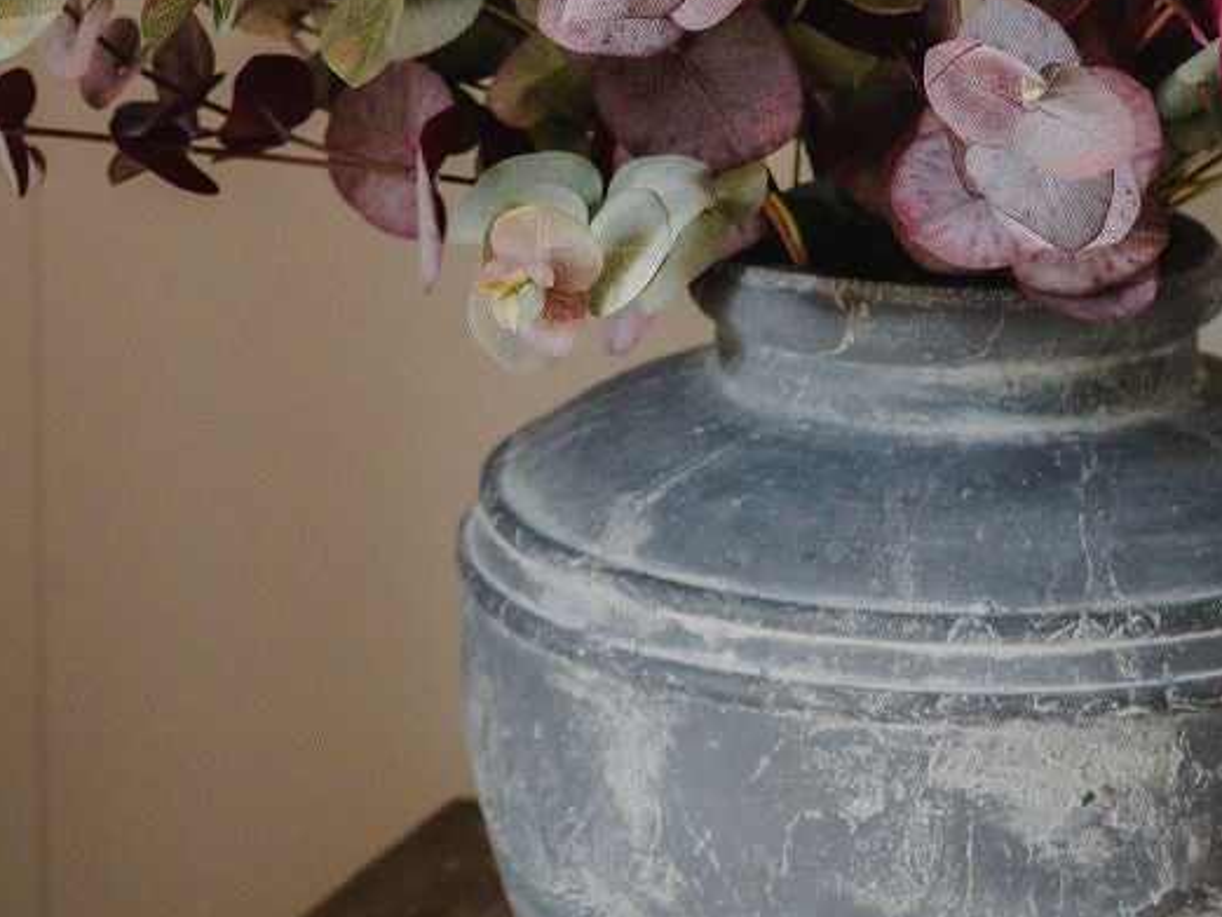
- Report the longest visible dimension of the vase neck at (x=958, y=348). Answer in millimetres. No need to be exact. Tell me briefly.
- Maybe 137 mm.
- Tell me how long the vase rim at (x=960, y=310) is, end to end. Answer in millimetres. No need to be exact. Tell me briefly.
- About 148 mm.
